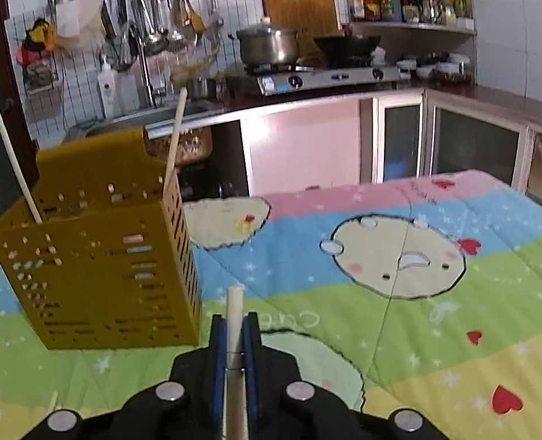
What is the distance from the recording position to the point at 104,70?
4.166 ft

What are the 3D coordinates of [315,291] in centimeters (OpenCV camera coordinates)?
(4.1, 6.4, 31.1)

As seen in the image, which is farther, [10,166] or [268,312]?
[10,166]

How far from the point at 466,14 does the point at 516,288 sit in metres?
1.890

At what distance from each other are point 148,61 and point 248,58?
0.442 m

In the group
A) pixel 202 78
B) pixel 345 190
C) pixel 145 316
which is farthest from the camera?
pixel 202 78

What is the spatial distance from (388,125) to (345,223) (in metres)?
1.169

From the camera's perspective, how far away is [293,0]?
60.30 inches

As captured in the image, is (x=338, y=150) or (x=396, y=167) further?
(x=396, y=167)

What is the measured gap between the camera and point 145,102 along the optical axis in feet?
4.661

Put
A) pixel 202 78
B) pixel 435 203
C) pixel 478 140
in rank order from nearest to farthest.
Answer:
pixel 435 203 < pixel 478 140 < pixel 202 78

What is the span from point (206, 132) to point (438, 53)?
59.90 inches

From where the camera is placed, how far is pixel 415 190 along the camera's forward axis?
0.453 metres

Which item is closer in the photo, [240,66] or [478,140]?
[478,140]

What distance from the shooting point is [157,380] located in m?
0.235

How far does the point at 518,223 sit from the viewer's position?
351 millimetres

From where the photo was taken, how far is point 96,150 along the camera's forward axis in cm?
26.2

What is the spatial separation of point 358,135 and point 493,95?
728 mm

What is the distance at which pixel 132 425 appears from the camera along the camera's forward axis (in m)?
0.062

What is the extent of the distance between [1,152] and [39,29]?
2.031 ft

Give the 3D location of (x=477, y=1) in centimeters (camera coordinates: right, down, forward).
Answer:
(117.1, -118.9, 139.9)

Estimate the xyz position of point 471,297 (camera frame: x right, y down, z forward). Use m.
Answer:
(0.182, 0.066, 0.273)

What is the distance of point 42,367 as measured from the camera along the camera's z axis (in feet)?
0.784
